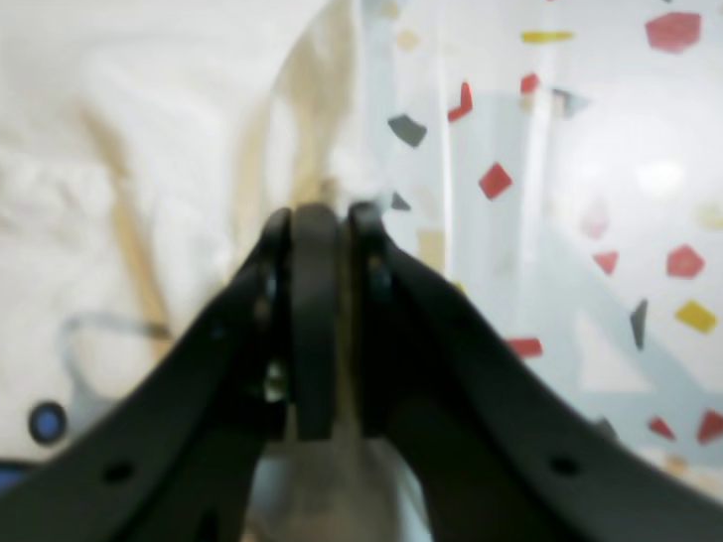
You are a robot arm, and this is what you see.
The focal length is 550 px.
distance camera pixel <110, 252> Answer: The camera sees pixel <110, 252> at a depth of 12.3 cm.
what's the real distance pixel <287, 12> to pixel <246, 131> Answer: Pixel <287, 12> and pixel <246, 131> sit about 3.1 cm from each other.
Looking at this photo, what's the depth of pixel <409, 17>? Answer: From the look of it, pixel <409, 17> is 12.9 cm from the camera.
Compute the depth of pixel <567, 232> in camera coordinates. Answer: The depth of pixel <567, 232> is 12.6 cm.
